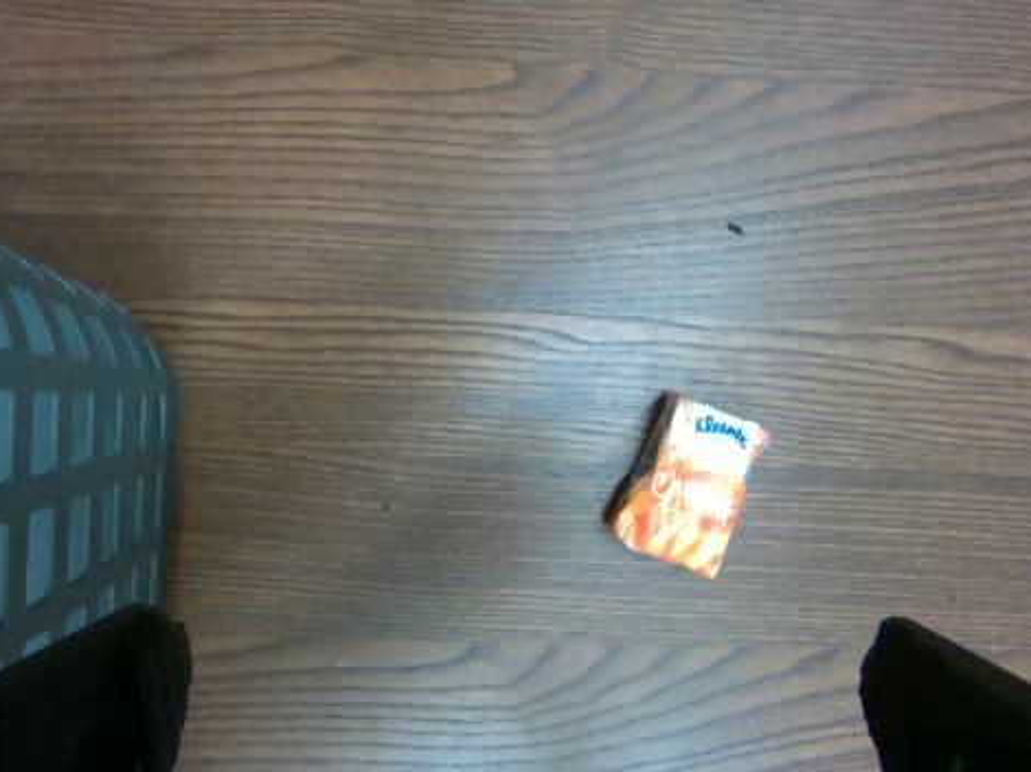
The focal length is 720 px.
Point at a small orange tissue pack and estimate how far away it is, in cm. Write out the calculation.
Position in the image: (681, 501)
Opposite edges: (660, 557), (717, 410)
Size in pixels = √((717 - 660)² + (557 - 410)²) = 158 px
Physical size ≈ 7.3 cm
Depth = focal length × physical size / size in pixels = 720 × 7.3 / 158 = 33.3 cm
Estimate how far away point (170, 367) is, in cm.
33.0
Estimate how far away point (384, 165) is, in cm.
34.7
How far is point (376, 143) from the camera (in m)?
0.347
